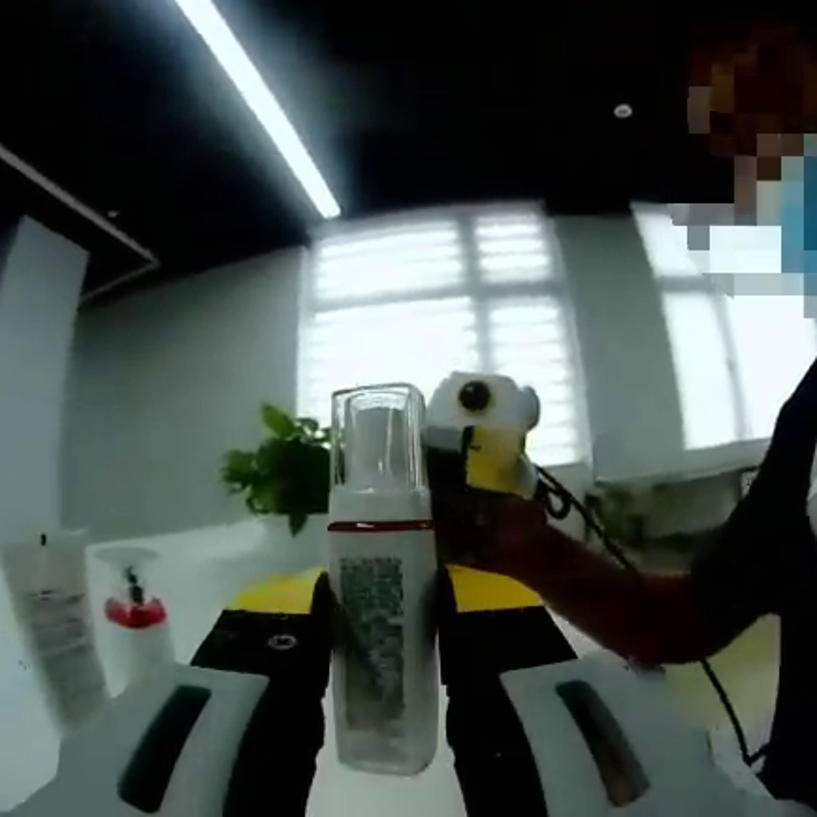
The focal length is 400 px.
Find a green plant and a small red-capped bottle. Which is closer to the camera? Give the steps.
Green plant: pixel (283, 469), depth ~ 81.4 cm
Small red-capped bottle: pixel (138, 639), depth ~ 18.3 cm
Comparison: 18.3 < 81.4
Answer: small red-capped bottle
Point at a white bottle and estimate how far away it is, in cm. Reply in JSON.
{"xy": [381, 639], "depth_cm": 8.9}
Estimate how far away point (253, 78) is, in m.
1.269
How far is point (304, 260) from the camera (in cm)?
272.0
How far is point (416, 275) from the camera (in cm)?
254.2
